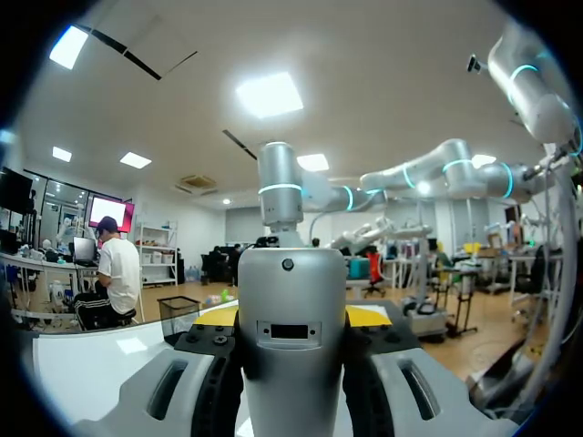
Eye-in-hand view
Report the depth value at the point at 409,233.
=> It's 179.5 centimeters away.
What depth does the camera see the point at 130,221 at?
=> Its depth is about 173.8 centimeters.
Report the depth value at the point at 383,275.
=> It's 438.4 centimeters away.
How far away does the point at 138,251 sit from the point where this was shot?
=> Looks like 333.5 centimeters.
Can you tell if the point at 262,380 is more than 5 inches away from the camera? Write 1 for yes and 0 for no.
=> 0
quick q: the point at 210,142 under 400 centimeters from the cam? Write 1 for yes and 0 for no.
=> 1
